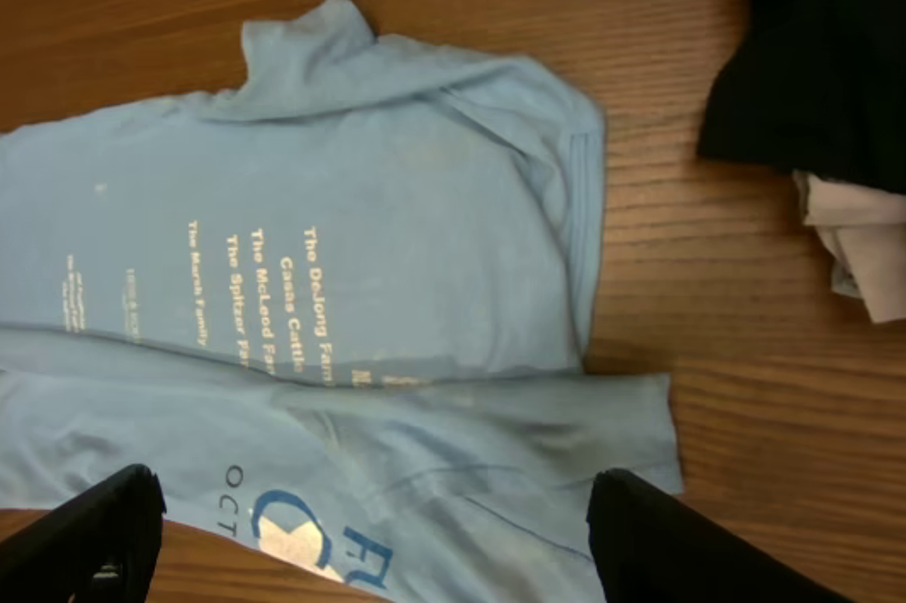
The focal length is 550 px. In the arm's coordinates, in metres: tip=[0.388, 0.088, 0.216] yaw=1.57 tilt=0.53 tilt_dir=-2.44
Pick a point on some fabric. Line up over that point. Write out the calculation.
Fabric: pixel (815, 111)
Spot straight below the gripper: (520, 345)
Offset right in the image ≈ 0.111 m
Offset up in the image ≈ 0.098 m
Image right, in the arm's axes = (cos(yaw), sin(yaw)) = (cos(1.57), sin(1.57)) = (0.001, 1.000)
Image up, in the arm's axes = (-sin(yaw), cos(yaw)) = (-1.000, 0.001)
Move = offset right × image right + offset up × image up = 0.111 × (0.001, 1.000) + 0.098 × (-1.000, 0.001) = (-0.098, 0.111) m
Target = tip + move = (0.388, 0.088) + (-0.098, 0.111) = (0.290, 0.199) m
Length of the move = √((-0.098)² + 0.111²) = 0.148 m
Lined up already (within 0.02 m)? 0.148 ≥ 0.02, so no
